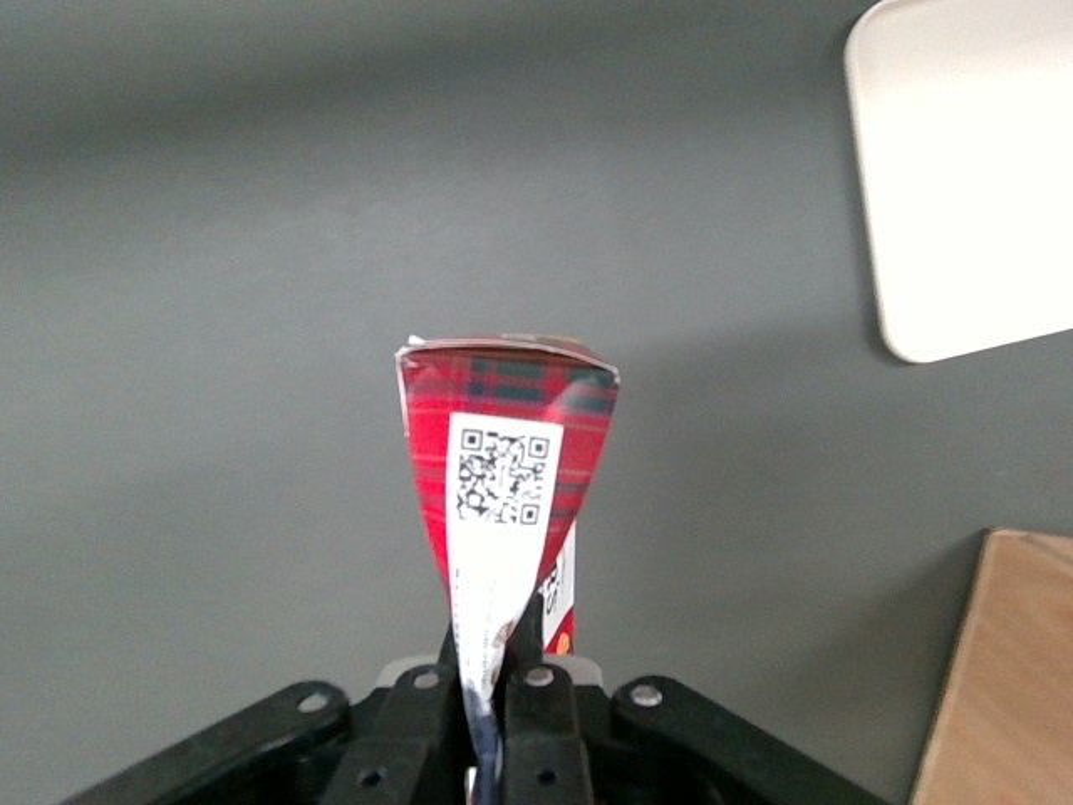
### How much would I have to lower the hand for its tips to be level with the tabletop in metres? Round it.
~0.37 m

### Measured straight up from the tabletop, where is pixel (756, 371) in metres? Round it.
~0.00 m

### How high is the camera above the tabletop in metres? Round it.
~0.51 m

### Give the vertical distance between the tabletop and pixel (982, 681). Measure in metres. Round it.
~0.04 m

